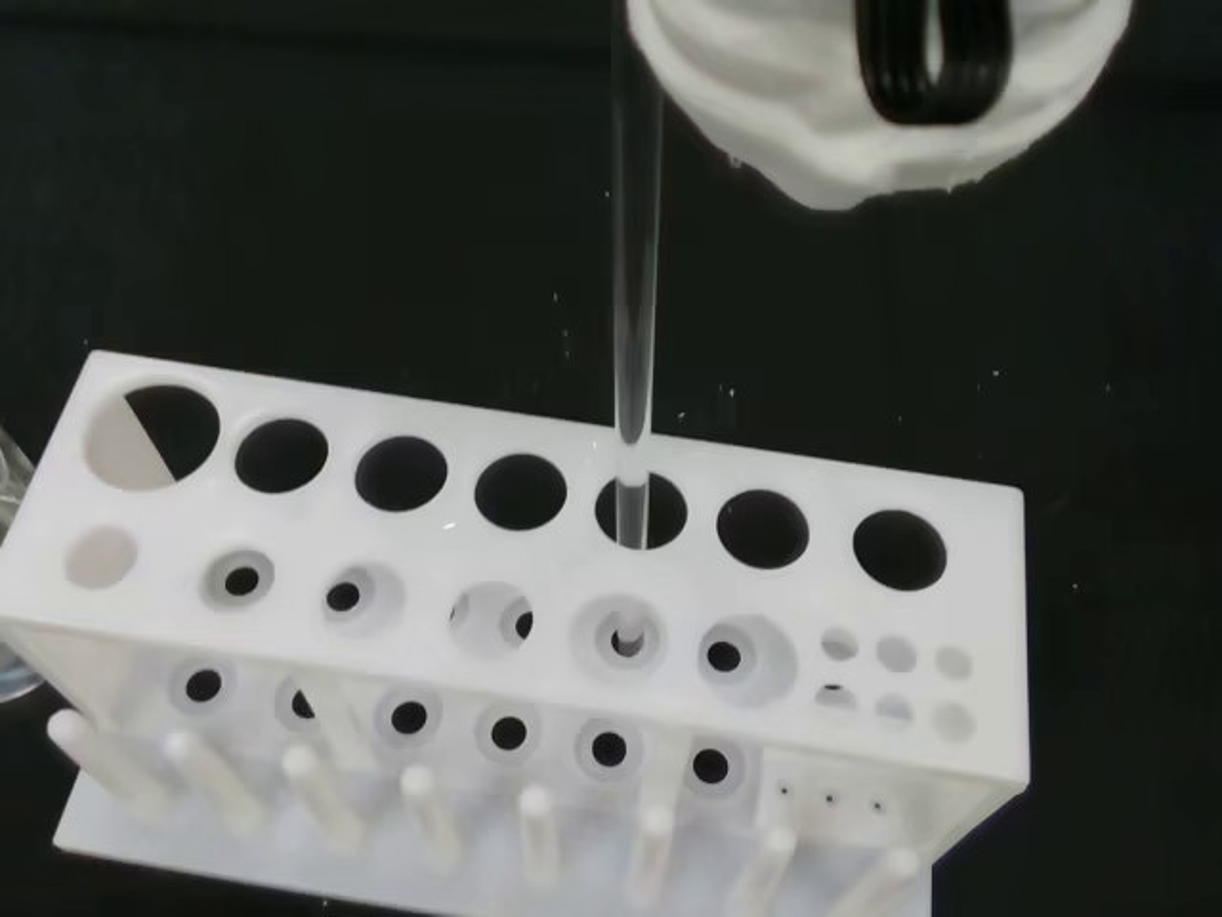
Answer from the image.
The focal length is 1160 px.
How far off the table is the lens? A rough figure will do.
About 13 in

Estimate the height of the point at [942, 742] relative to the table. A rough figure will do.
About 3 in

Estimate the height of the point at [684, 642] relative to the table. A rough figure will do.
About 3 in

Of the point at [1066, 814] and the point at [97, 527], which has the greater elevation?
The point at [97, 527]

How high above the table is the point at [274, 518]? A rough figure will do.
About 3 in

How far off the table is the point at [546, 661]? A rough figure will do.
About 3 in

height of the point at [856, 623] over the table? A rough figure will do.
About 3 in

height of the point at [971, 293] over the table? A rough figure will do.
About 0 in

